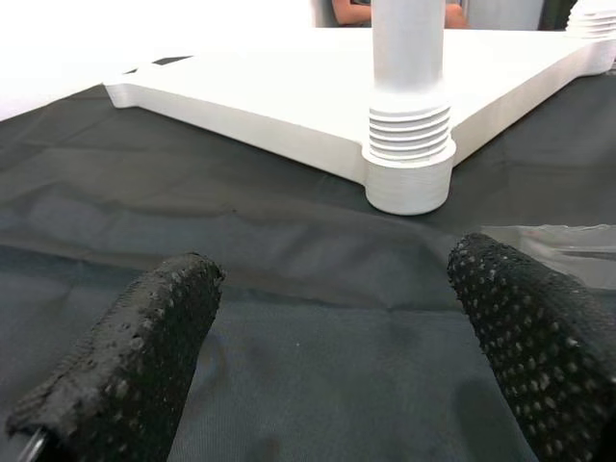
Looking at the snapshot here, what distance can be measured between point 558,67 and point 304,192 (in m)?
0.271

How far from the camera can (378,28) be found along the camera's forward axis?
0.198m

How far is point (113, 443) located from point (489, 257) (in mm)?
78

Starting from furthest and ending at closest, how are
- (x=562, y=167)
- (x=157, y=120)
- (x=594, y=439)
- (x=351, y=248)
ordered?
(x=157, y=120)
(x=562, y=167)
(x=351, y=248)
(x=594, y=439)

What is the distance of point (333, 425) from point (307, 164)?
208mm

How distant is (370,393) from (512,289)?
0.282ft

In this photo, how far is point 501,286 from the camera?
0.078 meters

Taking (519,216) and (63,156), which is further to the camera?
(63,156)

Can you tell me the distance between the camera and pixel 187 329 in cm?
7.8

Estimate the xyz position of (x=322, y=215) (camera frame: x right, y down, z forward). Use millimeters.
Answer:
(7, -8, 242)

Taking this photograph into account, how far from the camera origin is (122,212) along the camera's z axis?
268mm

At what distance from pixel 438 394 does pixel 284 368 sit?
59 mm

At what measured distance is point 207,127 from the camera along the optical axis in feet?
1.332

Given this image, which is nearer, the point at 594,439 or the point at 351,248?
the point at 594,439

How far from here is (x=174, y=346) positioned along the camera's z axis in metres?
0.072

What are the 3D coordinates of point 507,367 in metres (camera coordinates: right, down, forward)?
(0.039, 0.027, 0.076)

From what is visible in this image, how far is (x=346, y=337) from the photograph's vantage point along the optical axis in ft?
0.540

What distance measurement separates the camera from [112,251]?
230mm

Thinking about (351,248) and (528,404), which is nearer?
(528,404)

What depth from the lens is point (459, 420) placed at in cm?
13.2

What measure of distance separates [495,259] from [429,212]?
15.3 centimetres

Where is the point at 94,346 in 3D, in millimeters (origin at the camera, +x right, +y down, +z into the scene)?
(-34, 19, 61)

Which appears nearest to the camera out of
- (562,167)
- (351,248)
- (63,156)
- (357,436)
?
(357,436)
